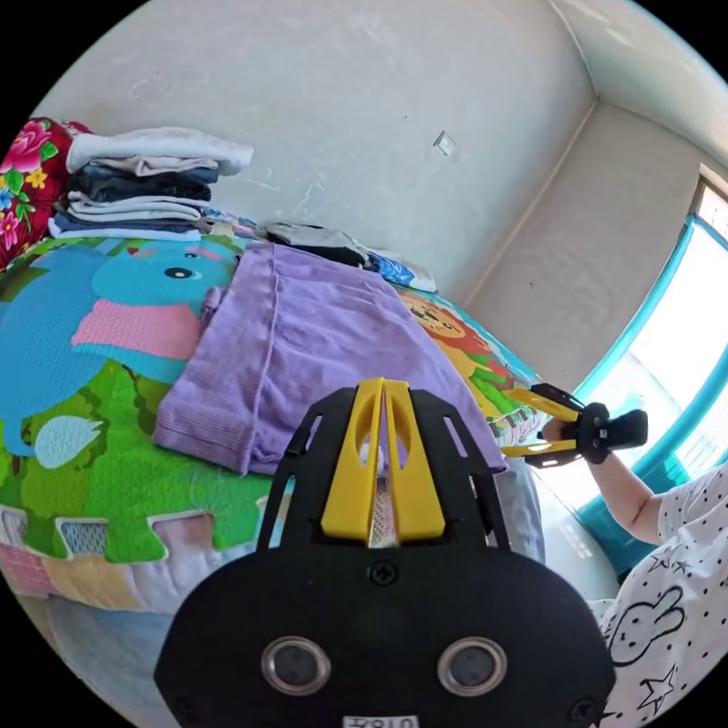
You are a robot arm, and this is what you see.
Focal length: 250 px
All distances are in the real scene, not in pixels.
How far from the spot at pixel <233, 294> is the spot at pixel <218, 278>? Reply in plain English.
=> The segment joining the spot at pixel <218, 278> and the spot at pixel <233, 294> has a length of 0.126 metres.
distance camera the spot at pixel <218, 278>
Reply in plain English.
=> Relative to the camera, the spot at pixel <218, 278> sits at a depth of 0.424 metres.
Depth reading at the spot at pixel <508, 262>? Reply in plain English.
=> The spot at pixel <508, 262> is at a depth of 1.807 metres.
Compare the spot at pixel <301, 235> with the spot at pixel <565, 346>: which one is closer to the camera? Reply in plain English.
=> Of the spot at pixel <301, 235> and the spot at pixel <565, 346>, the lower depth value goes to the spot at pixel <301, 235>.
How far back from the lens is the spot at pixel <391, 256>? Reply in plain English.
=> The spot at pixel <391, 256> has a depth from the camera of 1.279 metres.
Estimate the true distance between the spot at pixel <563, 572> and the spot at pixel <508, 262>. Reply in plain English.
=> The spot at pixel <508, 262> lies at a distance from the spot at pixel <563, 572> of about 2.482 metres.
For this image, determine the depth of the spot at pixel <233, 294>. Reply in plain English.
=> The spot at pixel <233, 294> appears at a camera distance of 0.349 metres.
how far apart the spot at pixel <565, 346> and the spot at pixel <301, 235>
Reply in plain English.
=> The spot at pixel <301, 235> lies at a distance from the spot at pixel <565, 346> of about 1.902 metres.
